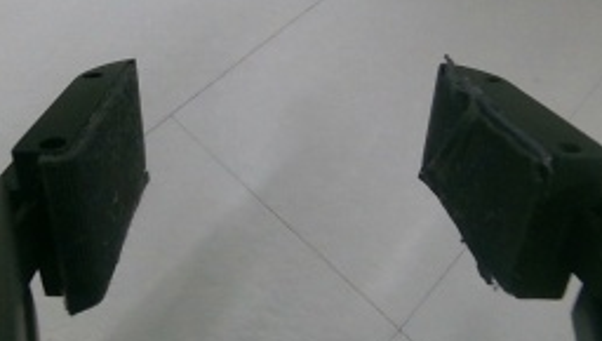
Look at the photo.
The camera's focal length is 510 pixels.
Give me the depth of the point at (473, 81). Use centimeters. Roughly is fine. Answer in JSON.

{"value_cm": 10}

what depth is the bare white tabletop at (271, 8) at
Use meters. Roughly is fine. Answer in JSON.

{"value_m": 0.19}

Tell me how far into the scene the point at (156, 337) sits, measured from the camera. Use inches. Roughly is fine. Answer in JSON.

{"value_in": 5}

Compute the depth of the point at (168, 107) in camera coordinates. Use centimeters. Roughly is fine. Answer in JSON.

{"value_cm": 16}

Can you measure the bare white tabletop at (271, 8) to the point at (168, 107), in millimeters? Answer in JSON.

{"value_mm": 56}

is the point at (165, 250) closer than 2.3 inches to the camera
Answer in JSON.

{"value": false}

